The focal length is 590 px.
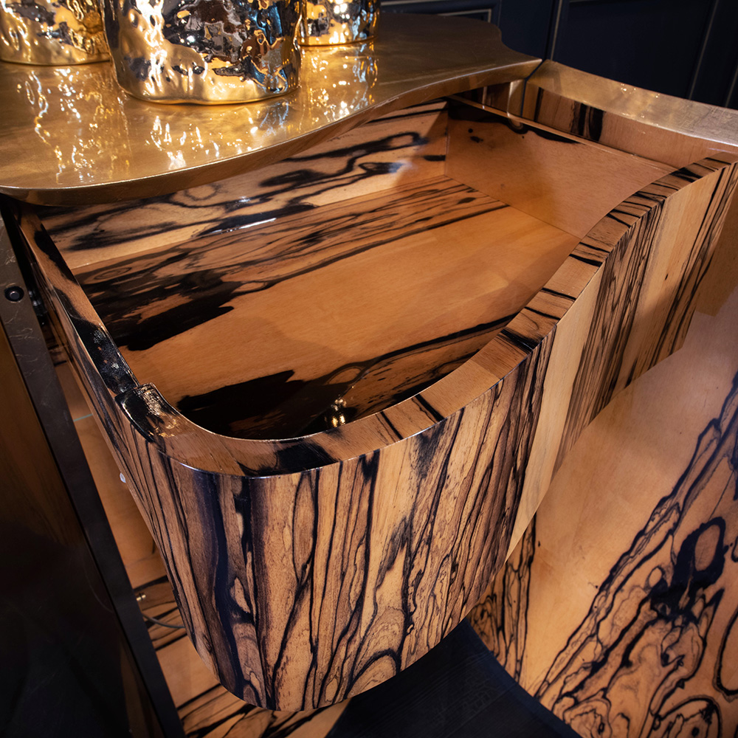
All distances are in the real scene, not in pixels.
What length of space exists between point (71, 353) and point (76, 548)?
19 centimetres

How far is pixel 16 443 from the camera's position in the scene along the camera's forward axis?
369 millimetres

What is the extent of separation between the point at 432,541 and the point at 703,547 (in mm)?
392

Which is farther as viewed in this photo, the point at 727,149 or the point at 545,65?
the point at 545,65

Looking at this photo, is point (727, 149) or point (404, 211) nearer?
point (727, 149)

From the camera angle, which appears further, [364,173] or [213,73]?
[364,173]

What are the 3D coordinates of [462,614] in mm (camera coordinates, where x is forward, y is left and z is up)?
(342, -54, -142)

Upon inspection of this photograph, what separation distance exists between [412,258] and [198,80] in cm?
20

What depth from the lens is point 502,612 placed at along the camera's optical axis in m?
0.72

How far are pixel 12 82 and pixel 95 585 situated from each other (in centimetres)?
37

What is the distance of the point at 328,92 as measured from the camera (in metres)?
0.39

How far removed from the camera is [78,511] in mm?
444

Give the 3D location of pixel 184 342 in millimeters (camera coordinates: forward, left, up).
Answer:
(363, 113, 17)

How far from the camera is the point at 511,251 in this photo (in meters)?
0.48

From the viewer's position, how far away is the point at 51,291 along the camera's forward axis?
281 mm

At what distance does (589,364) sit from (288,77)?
10.0 inches

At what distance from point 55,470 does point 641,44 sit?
177cm

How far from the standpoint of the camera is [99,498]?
0.45 meters

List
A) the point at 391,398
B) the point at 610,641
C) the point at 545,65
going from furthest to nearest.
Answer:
the point at 610,641 > the point at 545,65 > the point at 391,398

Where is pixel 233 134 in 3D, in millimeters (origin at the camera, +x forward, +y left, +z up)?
(322, 74, 128)

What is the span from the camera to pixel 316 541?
0.24 m

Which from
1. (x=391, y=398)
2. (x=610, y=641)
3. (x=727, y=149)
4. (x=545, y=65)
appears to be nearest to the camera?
(x=391, y=398)

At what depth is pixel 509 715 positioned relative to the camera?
71 cm
